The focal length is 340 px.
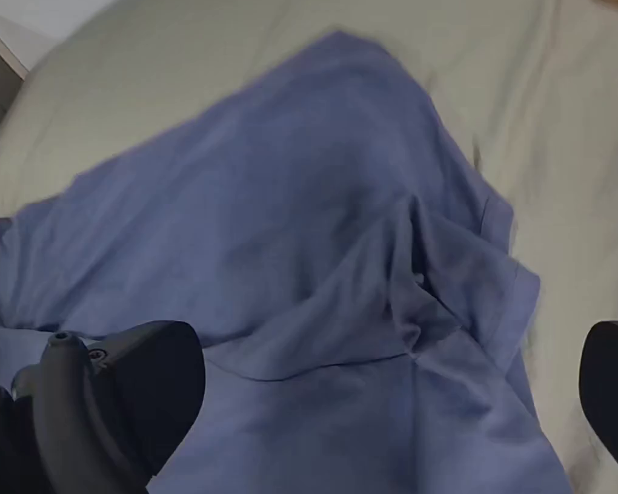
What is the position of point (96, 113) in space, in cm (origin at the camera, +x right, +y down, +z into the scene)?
(-32.6, -17.1, 43.2)

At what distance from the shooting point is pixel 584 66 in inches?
7.39

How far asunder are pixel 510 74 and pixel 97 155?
0.46 meters

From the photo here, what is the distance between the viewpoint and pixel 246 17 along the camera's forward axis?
372 mm

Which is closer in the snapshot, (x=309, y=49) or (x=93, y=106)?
(x=309, y=49)

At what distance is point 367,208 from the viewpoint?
0.710 ft

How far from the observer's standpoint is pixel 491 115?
8.22 inches

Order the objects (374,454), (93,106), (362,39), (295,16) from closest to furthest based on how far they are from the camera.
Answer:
(374,454), (362,39), (295,16), (93,106)

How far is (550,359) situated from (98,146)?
50.3 centimetres

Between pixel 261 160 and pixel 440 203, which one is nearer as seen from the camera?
pixel 440 203

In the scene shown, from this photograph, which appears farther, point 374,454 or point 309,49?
point 309,49

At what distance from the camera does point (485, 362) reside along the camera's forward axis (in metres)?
0.16

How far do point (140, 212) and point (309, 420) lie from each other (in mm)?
223

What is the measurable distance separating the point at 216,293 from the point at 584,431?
248 mm

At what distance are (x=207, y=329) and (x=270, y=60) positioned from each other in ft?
0.85

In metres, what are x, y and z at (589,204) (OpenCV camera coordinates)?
(0.174, -0.018, 0.166)

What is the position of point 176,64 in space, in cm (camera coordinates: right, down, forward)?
(-18.4, -22.1, 38.8)

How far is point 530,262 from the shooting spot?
0.17 m

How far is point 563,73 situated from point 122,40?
704 mm

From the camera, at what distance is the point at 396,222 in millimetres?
201

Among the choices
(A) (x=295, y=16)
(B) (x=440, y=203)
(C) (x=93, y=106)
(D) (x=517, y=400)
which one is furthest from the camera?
(C) (x=93, y=106)

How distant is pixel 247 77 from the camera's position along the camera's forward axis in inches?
12.50

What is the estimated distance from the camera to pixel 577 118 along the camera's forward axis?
0.18 metres
